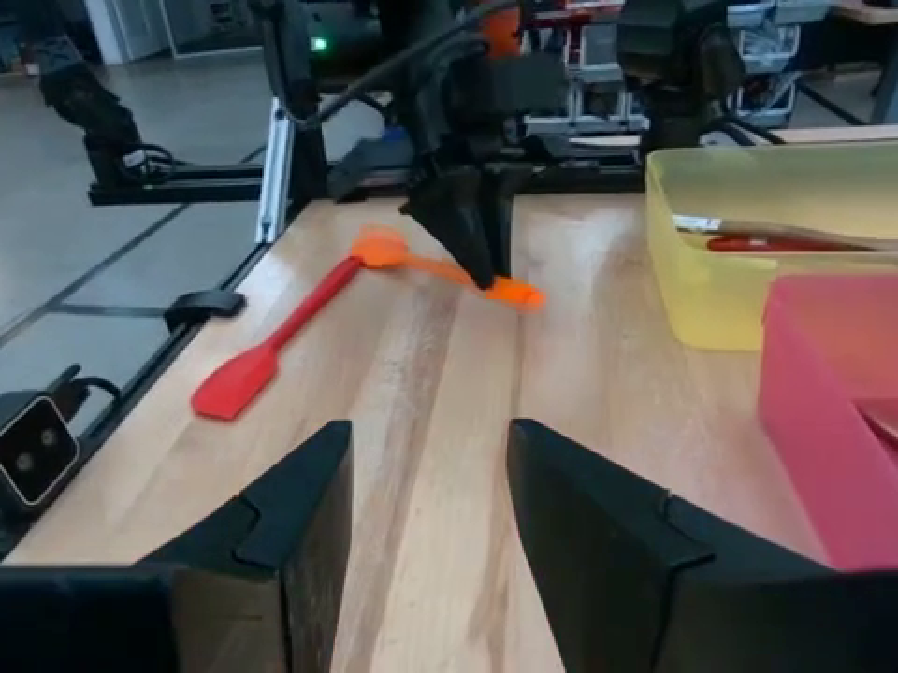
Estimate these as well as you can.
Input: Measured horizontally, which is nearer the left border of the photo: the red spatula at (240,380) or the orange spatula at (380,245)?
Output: the red spatula
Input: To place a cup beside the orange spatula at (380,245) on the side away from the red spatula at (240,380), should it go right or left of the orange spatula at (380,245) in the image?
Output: right
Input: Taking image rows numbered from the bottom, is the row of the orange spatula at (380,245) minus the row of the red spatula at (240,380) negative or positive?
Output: positive
